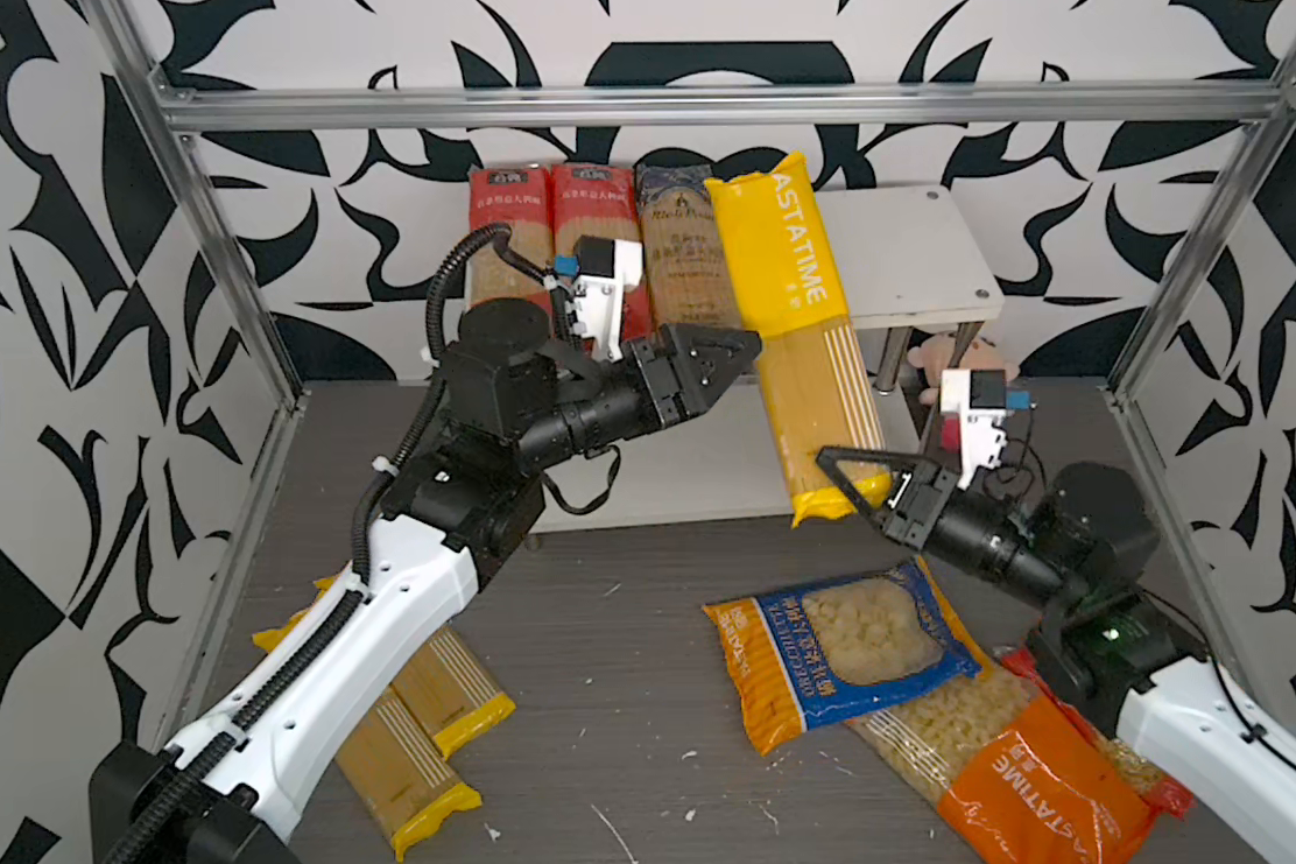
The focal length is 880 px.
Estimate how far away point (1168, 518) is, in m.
1.16
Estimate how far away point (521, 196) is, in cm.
88.0
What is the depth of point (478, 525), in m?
0.53
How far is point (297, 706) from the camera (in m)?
0.45
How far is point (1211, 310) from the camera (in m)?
1.10
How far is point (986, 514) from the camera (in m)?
0.63
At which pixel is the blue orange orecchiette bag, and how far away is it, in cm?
(800, 659), 91.5 cm
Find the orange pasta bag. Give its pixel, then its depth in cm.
(1032, 789), 84.8 cm
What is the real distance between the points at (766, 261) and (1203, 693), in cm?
43.5
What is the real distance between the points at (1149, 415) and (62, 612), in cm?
135.4
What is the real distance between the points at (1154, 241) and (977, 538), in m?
0.72
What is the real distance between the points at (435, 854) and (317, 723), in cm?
44.4
